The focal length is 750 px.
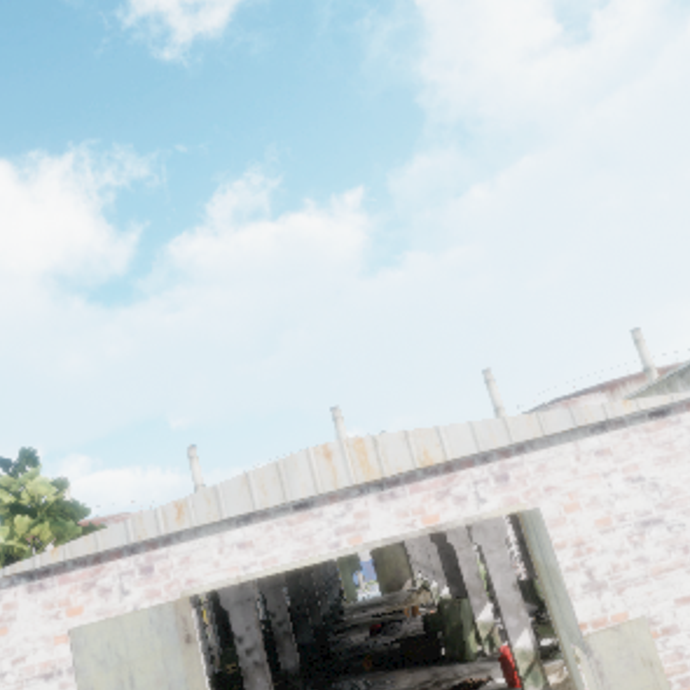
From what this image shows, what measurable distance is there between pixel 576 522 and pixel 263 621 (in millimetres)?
26729

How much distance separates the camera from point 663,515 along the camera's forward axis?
39.9 feet

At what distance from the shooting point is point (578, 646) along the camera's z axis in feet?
31.6

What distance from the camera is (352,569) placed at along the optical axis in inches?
2330

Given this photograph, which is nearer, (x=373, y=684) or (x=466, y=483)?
(x=466, y=483)

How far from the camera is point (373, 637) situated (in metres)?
33.3

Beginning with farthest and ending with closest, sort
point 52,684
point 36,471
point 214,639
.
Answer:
point 214,639 → point 36,471 → point 52,684

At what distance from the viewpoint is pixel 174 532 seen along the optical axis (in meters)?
12.1

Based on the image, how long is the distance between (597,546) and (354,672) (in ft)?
52.3

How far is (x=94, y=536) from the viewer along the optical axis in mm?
12052

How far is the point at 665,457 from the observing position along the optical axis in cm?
1238

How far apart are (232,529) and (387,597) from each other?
44503 mm

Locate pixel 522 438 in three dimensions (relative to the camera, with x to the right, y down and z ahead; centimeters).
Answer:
(281, 155, 1227)

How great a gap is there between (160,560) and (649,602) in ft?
25.4

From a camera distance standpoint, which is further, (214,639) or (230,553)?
(214,639)

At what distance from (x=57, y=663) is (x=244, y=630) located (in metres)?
5.86

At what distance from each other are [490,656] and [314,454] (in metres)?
13.3

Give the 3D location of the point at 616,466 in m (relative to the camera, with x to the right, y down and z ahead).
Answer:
(4.31, 2.00, 12.36)

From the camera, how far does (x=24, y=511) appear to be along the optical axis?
24324 millimetres

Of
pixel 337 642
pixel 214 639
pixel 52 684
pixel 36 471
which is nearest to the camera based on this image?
pixel 52 684

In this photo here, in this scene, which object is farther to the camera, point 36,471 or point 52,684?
point 36,471

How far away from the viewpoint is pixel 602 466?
1237 cm

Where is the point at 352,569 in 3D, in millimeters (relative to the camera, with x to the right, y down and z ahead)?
(312, 17935, 59183)
